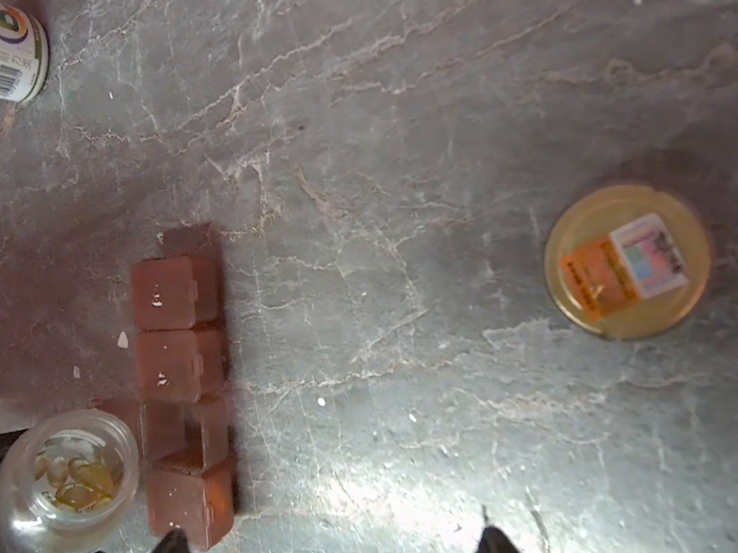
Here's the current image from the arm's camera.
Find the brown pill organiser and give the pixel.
column 182, row 377
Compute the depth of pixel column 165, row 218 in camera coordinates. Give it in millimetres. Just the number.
235
